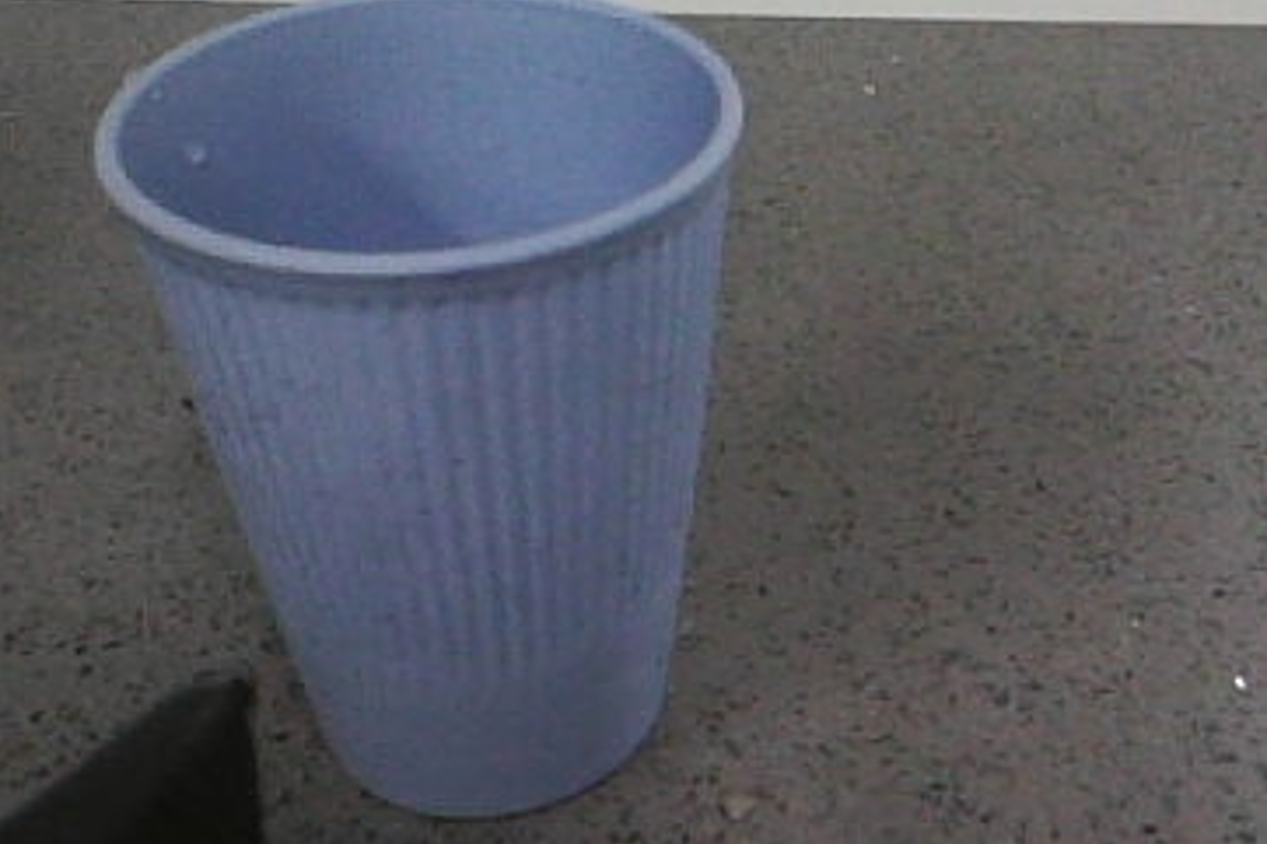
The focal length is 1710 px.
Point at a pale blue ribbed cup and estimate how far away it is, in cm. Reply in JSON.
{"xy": [425, 215], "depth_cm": 27.4}
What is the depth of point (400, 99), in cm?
26.4
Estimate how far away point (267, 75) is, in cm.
25.1
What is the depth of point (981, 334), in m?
0.379
